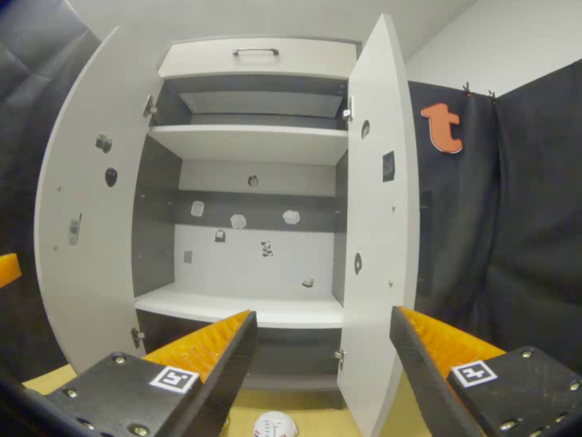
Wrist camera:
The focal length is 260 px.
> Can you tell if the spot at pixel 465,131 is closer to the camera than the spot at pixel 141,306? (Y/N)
N
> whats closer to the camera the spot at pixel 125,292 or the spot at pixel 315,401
spot at pixel 125,292
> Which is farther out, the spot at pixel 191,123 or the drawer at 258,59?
spot at pixel 191,123
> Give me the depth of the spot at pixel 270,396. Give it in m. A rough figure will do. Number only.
0.56
